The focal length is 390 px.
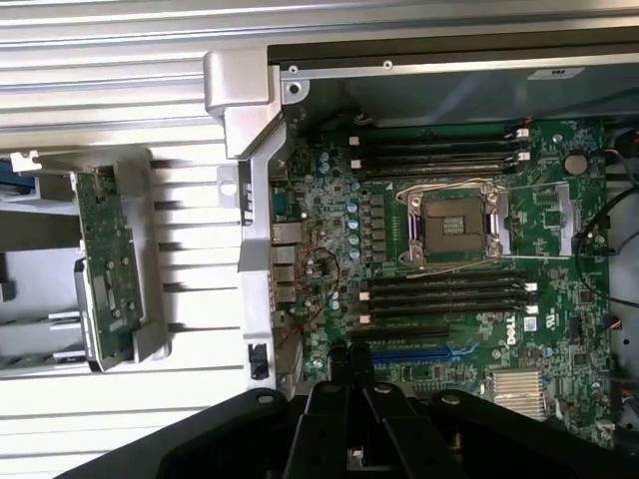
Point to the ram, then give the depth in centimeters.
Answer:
(444, 281), 35.7 centimeters

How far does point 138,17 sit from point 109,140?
12.0 cm

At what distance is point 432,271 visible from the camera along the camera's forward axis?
35.7cm

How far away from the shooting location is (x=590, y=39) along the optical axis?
21.4cm

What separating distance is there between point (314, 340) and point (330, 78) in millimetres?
234

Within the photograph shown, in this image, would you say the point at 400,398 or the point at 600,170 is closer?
the point at 400,398

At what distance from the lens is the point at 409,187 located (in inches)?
14.05

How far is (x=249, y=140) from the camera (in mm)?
212

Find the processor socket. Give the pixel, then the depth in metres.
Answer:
(453, 226), 0.356 metres

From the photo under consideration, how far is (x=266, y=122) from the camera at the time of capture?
211 mm

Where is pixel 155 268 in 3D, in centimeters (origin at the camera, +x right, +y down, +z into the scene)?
(-15.6, 2.4, 37.4)

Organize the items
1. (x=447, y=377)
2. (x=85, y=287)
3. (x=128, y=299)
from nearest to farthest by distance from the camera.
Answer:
(x=85, y=287), (x=128, y=299), (x=447, y=377)

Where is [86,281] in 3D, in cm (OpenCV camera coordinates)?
(-17.7, 2.9, 29.7)

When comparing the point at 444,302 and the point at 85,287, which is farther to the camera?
the point at 444,302

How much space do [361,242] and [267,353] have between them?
0.172 m

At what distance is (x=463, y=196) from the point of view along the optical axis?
1.167ft

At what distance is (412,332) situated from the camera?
358mm

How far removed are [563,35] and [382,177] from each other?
6.68 inches

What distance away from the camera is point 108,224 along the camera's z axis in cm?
32.2
